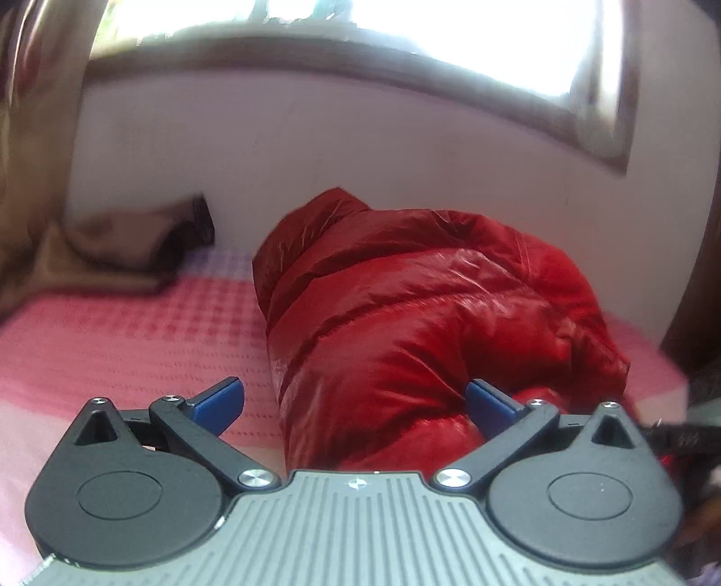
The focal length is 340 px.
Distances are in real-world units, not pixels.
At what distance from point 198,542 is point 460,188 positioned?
1.813ft

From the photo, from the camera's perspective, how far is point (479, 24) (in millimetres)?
468

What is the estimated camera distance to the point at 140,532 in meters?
0.037

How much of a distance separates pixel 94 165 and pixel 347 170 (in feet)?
1.497

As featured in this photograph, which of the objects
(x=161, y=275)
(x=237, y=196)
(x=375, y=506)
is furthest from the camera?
(x=237, y=196)

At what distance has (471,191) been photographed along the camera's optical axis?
20.27 inches

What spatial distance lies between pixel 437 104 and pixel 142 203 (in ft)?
1.669

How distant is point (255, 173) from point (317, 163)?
96 millimetres

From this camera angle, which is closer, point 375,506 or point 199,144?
point 375,506

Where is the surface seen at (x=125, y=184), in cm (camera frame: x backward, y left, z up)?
(-45.0, 40.1, 19.0)

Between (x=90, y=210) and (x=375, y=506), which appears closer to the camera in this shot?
(x=375, y=506)

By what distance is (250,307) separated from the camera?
15.07 inches

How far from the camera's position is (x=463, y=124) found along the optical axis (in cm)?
46.9

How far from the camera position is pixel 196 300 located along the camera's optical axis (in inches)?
14.25

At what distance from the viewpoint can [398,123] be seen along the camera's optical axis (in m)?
0.463

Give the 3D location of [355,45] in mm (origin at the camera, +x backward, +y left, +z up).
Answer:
(-407, 7, 377)

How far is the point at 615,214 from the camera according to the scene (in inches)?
21.73

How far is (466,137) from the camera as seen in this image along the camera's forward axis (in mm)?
479

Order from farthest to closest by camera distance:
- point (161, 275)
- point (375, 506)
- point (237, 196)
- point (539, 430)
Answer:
point (237, 196)
point (161, 275)
point (539, 430)
point (375, 506)

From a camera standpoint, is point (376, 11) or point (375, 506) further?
point (376, 11)

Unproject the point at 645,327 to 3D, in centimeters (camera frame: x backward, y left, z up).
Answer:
(-68.3, -80.1, -9.0)

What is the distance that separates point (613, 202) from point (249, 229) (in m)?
0.714

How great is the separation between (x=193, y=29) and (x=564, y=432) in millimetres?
655
